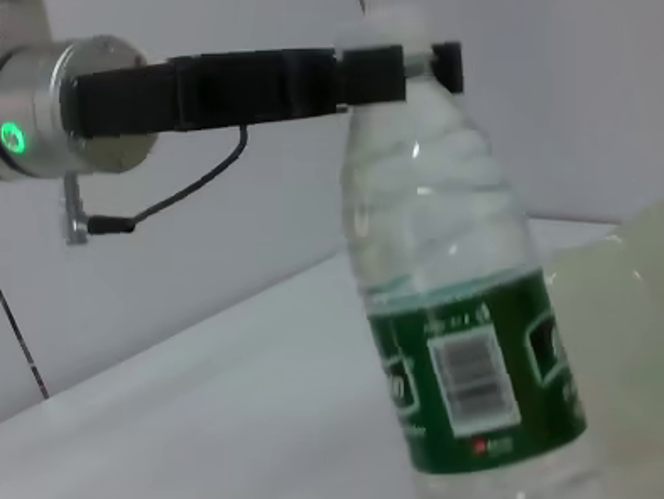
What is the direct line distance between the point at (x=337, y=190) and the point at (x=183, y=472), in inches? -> 16.0 in
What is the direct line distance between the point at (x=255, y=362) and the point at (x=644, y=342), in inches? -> 12.5 in
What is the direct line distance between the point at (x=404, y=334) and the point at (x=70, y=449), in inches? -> 16.4 in
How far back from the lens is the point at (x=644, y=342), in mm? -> 538 mm
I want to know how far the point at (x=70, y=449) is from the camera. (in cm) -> 72.8 cm
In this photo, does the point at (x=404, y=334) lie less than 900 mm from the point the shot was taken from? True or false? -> True
